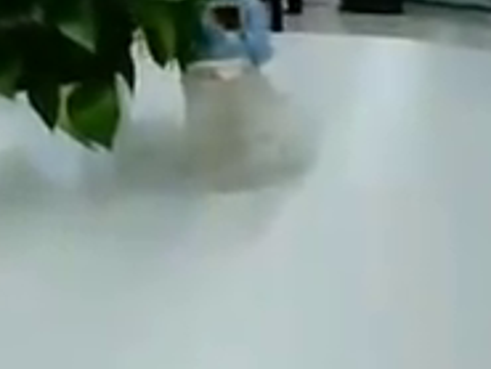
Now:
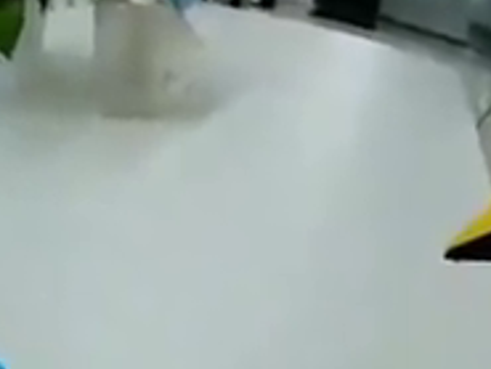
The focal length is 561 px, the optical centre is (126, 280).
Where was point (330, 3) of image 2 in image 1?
out of view
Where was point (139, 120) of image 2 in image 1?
[242, 188]
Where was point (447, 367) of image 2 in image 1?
out of view
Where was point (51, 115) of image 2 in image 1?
[158, 197]
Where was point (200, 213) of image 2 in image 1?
[333, 283]
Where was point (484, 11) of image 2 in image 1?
out of view
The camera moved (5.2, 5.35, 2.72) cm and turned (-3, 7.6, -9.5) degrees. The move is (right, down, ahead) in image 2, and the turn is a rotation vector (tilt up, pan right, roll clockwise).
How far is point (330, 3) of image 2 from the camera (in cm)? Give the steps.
In image 1: out of view, so can't triangulate
Estimated depth ≈ 506.2 cm
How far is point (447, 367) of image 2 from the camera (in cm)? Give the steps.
In image 1: out of view, so can't triangulate
Estimated depth ≈ 30.2 cm
